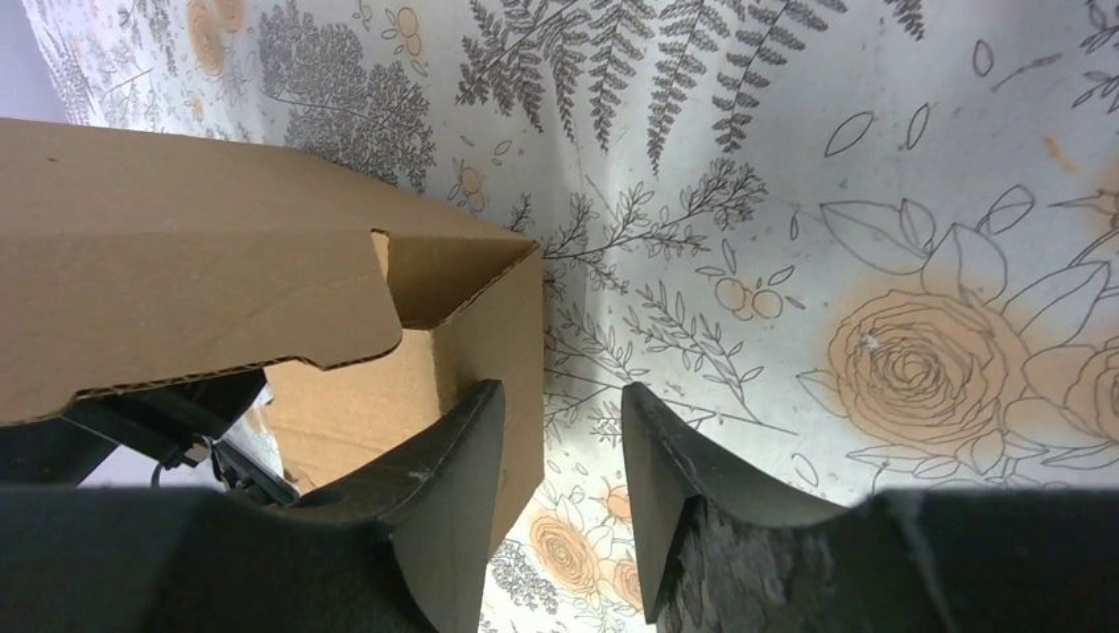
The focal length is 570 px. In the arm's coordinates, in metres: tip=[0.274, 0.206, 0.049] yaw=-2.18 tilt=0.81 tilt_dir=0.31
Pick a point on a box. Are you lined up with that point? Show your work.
Box: at (207, 257)
Spot straight below the gripper: (654, 336)
Offset right in the picture ~ -0.040 m
Offset up in the picture ~ 0.044 m
Picture right, in the arm's axes = (cos(yaw), sin(yaw)) = (cos(-2.18), sin(-2.18)) = (-0.572, -0.820)
Picture up, in the arm's axes = (-sin(yaw), cos(yaw)) = (0.820, -0.572)
Move = offset right * picture right + offset up * picture up = -0.040 * (-0.572, -0.820) + 0.044 * (0.820, -0.572) = (0.059, 0.008) m
Goal = tip + move = (0.274, 0.206) + (0.059, 0.008) = (0.333, 0.214) m
Length of the move = sqrt(0.059**2 + 0.008**2) = 0.060 m
Lined up (within 0.02 m)? 0.060 >= 0.02, so no
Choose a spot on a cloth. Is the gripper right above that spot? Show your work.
Cloth: at (805, 177)
Spot straight below the gripper: (654, 336)
Offset right in the picture ~ 0.039 m
Offset up in the picture ~ 0.054 m
Picture right, in the arm's axes = (cos(yaw), sin(yaw)) = (cos(-2.18), sin(-2.18)) = (-0.572, -0.820)
Picture up, in the arm's axes = (-sin(yaw), cos(yaw)) = (0.820, -0.572)
Move = offset right * picture right + offset up * picture up = 0.039 * (-0.572, -0.820) + 0.054 * (0.820, -0.572) = (0.022, -0.063) m
Goal = tip + move = (0.274, 0.206) + (0.022, -0.063) = (0.296, 0.143) m
Length of the move = sqrt(0.022**2 + (-0.063)**2) = 0.067 m
Lined up (within 0.02 m)? 0.067 >= 0.02, so no
